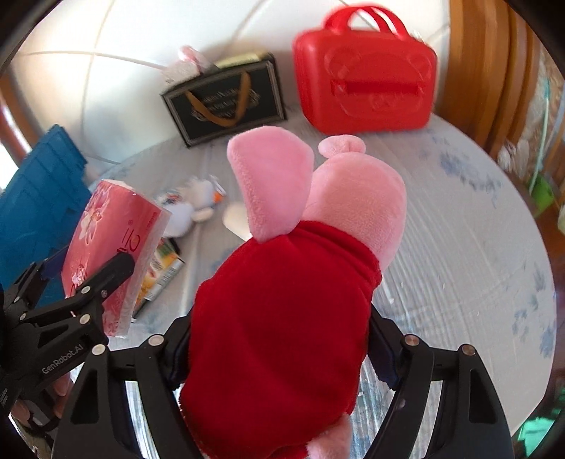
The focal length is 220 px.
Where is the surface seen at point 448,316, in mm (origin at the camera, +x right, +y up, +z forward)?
(209, -98, 201)

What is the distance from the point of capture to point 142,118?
1.682 ft

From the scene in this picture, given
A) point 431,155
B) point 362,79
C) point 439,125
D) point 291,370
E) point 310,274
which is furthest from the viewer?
point 439,125

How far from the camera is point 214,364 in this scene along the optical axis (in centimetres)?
6.6

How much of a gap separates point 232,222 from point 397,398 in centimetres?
29.5

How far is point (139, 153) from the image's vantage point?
601 millimetres

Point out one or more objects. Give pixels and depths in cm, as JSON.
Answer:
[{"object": "red-dressed pink plush pig", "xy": [282, 317], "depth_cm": 7.8}]

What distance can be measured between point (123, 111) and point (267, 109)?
488 mm

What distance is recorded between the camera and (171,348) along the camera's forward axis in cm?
6.9

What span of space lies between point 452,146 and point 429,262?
1.138ft

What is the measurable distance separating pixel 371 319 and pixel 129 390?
357 mm

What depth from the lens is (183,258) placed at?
321 millimetres

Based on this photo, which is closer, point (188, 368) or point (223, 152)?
point (188, 368)

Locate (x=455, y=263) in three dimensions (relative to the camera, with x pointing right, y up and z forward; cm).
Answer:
(24.5, -3.6, 23.3)

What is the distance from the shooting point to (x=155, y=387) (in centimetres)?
4.8

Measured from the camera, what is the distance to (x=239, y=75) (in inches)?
14.72

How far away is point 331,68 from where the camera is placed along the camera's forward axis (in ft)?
0.919

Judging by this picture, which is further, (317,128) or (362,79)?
(317,128)
